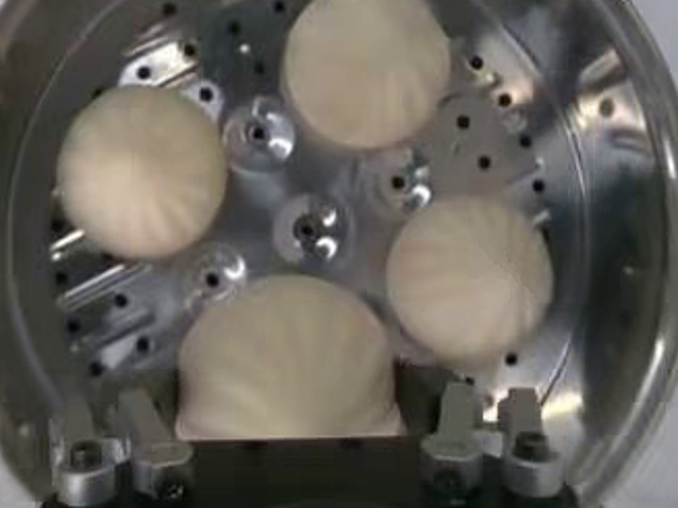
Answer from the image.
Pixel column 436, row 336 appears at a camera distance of 31.1 cm.
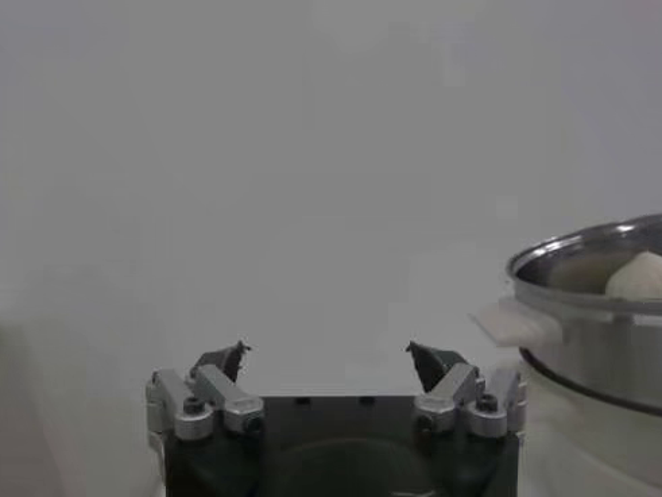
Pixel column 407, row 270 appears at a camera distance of 67.4 cm.
